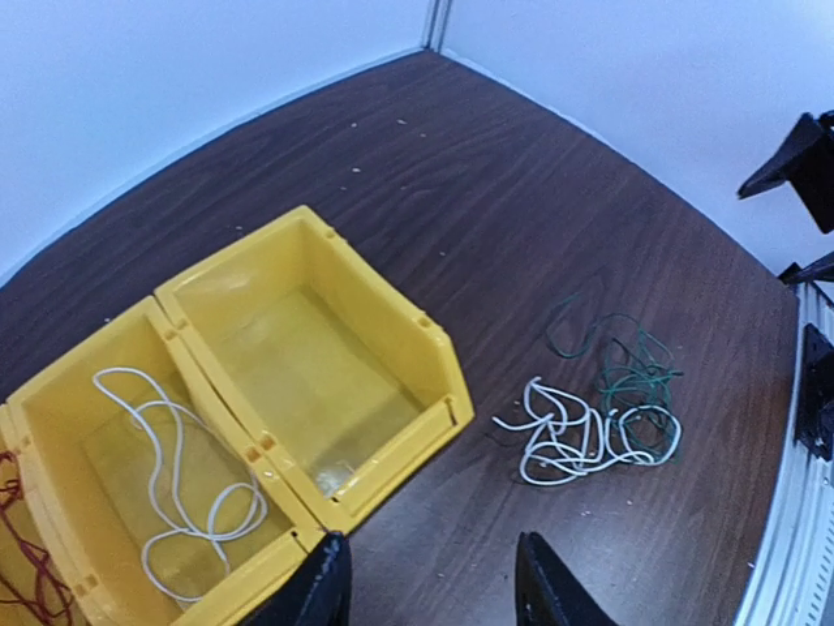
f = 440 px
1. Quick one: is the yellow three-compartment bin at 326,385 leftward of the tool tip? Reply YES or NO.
YES
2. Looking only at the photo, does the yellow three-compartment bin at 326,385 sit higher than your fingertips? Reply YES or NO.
YES.
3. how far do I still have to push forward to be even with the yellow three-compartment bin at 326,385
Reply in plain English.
Along the gripper's pointing direction, the yellow three-compartment bin at 326,385 lies ahead of the fingertips by 0.197 m.
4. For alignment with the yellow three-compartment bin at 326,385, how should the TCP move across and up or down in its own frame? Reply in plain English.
In the gripper's frame, pointing the fingers straight at the yellow three-compartment bin at 326,385 calls for a shift of 0.076 m to the left and 0.078 m down.
